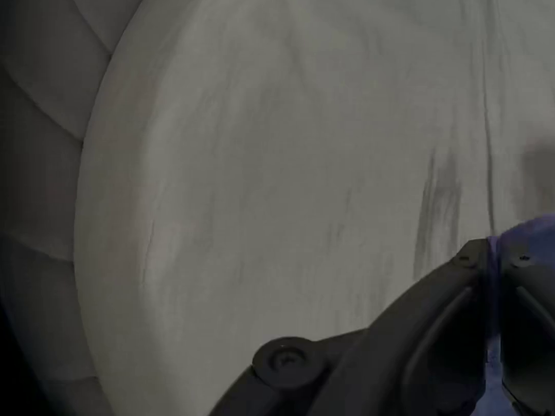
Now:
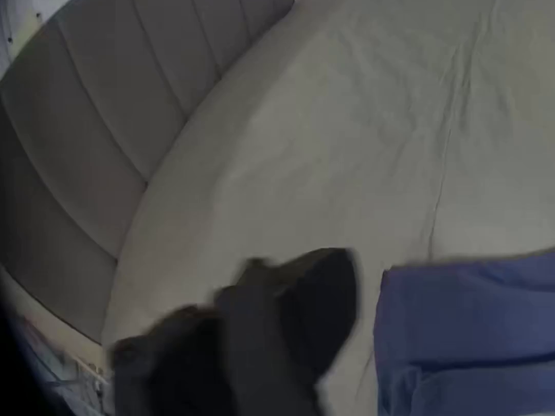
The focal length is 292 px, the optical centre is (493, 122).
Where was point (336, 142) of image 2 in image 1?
[279, 204]
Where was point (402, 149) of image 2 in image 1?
[406, 217]
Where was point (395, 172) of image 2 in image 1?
[405, 268]
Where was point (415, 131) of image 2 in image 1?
[420, 173]
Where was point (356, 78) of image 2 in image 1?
[290, 44]
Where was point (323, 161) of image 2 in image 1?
[271, 249]
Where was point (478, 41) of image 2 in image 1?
out of view
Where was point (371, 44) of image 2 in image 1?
out of view
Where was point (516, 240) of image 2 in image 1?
out of view
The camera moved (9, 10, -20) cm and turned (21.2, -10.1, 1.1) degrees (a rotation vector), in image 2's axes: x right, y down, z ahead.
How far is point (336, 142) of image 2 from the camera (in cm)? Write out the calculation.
Same point in image 1: (279, 204)
Lens distortion: too large to triangulate
Depth by eye ~ 36.5 cm
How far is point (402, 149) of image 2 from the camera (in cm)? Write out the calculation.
Same point in image 1: (406, 217)
Lens distortion: too large to triangulate
Depth by eye ~ 36.4 cm
